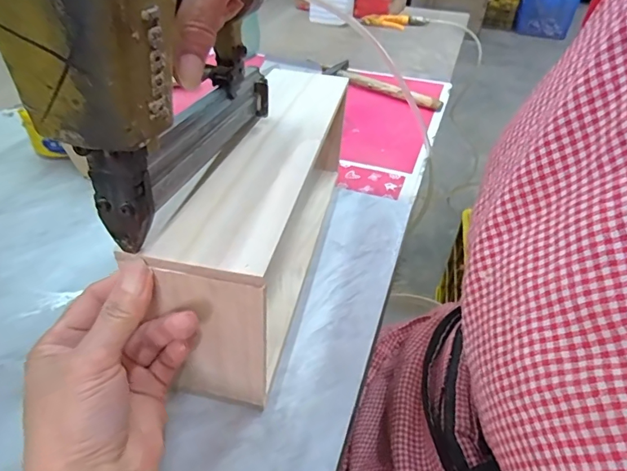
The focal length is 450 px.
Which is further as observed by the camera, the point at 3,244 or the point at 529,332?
the point at 3,244

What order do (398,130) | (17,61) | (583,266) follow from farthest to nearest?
(398,130)
(17,61)
(583,266)

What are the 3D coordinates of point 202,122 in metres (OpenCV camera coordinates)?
(-0.073, -0.075, 0.297)

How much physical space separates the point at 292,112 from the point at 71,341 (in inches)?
10.60

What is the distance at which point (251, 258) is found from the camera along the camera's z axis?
10.03 inches

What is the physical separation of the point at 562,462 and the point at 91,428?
19.7 cm

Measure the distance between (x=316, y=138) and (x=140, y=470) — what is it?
10.57 inches

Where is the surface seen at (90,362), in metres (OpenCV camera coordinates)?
(-0.110, 0.063, 0.223)

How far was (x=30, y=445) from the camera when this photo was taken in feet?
0.698

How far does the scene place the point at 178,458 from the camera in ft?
0.943

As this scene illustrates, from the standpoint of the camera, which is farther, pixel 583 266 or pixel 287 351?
pixel 287 351

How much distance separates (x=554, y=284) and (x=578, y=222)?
2.4 cm

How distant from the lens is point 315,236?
18.60 inches

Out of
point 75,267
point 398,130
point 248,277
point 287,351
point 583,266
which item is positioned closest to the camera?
point 583,266

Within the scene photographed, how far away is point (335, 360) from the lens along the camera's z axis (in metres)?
0.355

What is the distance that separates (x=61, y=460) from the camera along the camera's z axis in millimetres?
206

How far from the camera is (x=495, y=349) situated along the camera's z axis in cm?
17.3

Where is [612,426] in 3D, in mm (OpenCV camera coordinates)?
(79, 51, 120)

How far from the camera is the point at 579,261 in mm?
152

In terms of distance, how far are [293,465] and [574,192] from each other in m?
0.232

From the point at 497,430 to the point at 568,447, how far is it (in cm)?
3.8

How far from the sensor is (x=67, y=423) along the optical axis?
210 mm

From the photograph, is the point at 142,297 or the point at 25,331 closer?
the point at 142,297
